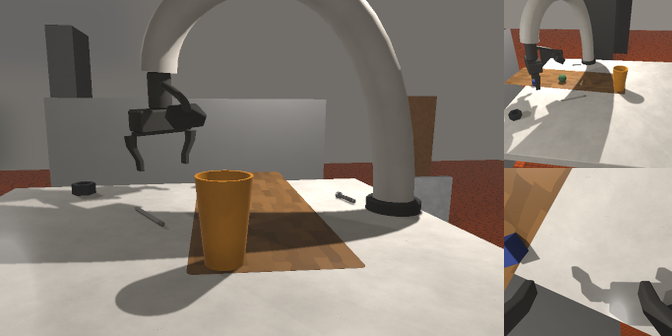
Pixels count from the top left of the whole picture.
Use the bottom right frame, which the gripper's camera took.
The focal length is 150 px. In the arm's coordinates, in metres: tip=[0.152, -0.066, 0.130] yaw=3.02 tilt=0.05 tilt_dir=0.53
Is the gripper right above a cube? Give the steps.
Cube: pixel (507, 251)
Where the gripper would land: (591, 253)
Error right in the image ≈ -0.083 m
Error up in the image ≈ 0.018 m
Image right, in the arm's axes = (cos(yaw), sin(yaw)) = (cos(3.02), sin(3.02)) = (-0.993, 0.121)
Image up, in the arm's axes = (-sin(yaw), cos(yaw)) = (-0.121, -0.993)
Move = error right * image right + error up * image up = -0.083 * (-0.993, 0.121) + 0.018 * (-0.121, -0.993) = (0.080, -0.028) m
New position = tip + move = (0.152, -0.066) + (0.080, -0.028) = (0.232, -0.094) m
Distance to move = sqrt(0.080^2 + (-0.028)^2) = 0.085 m
Lined up (within 0.02 m)? 0.085 >= 0.02, so no
